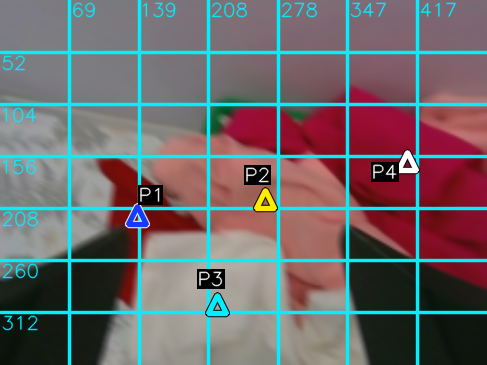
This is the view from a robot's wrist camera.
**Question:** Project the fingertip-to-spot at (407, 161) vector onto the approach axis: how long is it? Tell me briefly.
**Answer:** That'd be 10.5 centimetres.

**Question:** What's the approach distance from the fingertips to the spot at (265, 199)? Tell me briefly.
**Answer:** About 9.6 centimetres along the axis.

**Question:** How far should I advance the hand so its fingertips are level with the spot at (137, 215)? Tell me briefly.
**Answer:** 9.5 centimetres from the fingertips.

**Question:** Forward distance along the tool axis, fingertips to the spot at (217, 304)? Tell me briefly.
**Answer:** Roughly 2.8 centimetres ahead of the tips.

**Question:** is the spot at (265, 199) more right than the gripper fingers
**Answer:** Yes.

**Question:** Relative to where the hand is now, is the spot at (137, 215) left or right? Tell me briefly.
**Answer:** Left, no doubt.

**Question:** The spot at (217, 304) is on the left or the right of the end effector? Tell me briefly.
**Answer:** Pretty sure it's left.

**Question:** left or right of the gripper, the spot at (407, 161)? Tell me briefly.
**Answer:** Easy: right.

